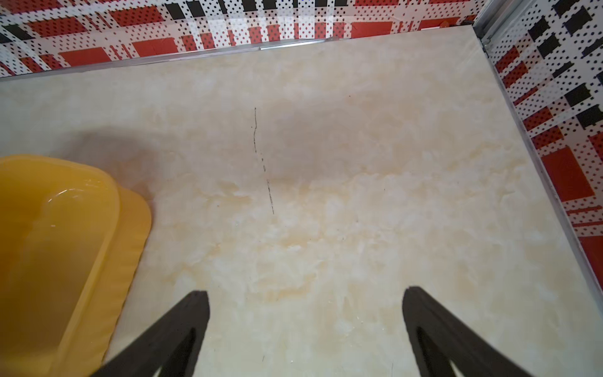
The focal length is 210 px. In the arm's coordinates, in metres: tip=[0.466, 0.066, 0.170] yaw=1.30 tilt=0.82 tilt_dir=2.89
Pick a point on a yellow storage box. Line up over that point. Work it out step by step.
Yellow storage box: pixel (76, 223)
Going straight down, the gripper lands at: (306, 284)
Error right in the picture ≈ -0.291 m
Error up in the picture ≈ 0.064 m
Picture right, in the arm's axes = (cos(yaw), sin(yaw)) = (cos(1.30), sin(1.30)) = (0.267, 0.964)
Picture up, in the arm's axes = (-sin(yaw), cos(yaw)) = (-0.964, 0.267)
Move = error right * picture right + error up * picture up = -0.291 * (0.267, 0.964) + 0.064 * (-0.964, 0.267) = (-0.139, -0.263) m
Target = tip + move = (0.466, 0.066) + (-0.139, -0.263) = (0.327, -0.197) m
Length of the move = sqrt((-0.139)^2 + (-0.263)^2) = 0.297 m
Lined up to begin with (within 0.02 m)? 0.297 >= 0.02, so no
